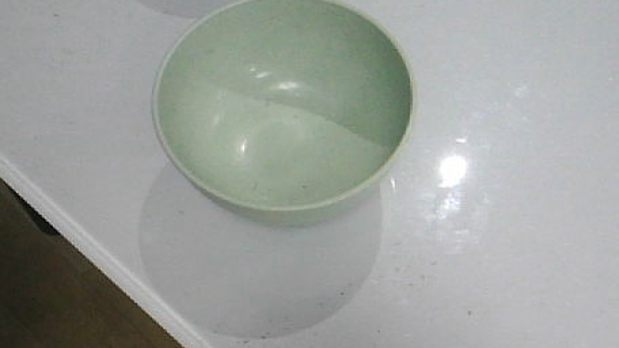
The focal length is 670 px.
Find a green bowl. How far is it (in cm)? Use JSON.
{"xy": [284, 95], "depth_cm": 41.6}
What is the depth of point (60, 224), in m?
0.387
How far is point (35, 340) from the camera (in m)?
1.171
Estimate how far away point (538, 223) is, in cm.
39.5
